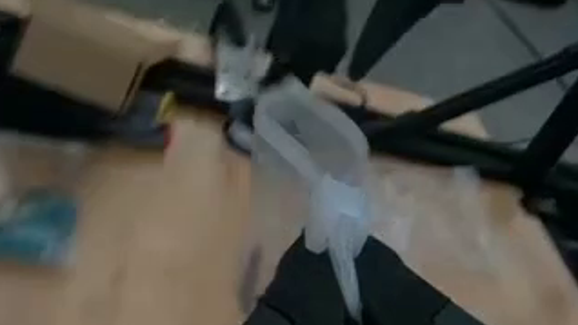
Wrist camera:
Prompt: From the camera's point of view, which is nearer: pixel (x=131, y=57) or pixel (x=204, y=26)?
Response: pixel (x=131, y=57)

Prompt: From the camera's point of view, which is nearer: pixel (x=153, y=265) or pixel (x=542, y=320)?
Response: pixel (x=153, y=265)

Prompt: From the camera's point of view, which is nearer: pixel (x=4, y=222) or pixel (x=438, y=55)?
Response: pixel (x=4, y=222)

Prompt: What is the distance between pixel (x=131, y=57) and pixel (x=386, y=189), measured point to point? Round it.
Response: roughly 33 cm

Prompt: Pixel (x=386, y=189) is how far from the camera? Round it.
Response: roughly 70 cm

